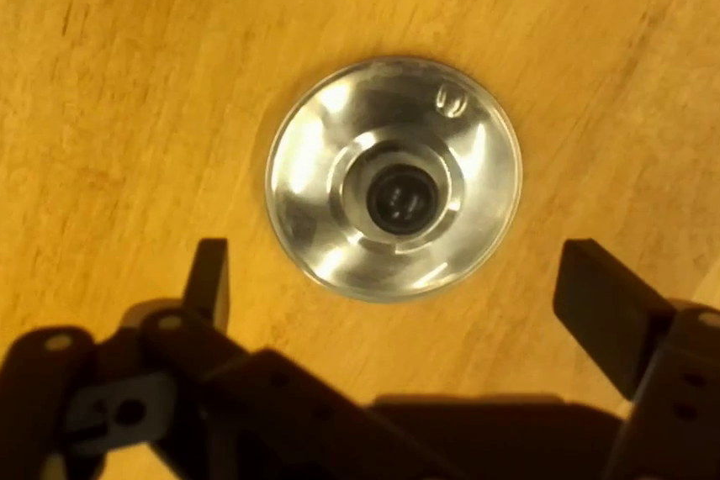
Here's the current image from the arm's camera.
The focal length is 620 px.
**Question:** Hey, how wide's the silver lid?
A: 6.1 inches
B: 3.7 inches
**Answer:** B

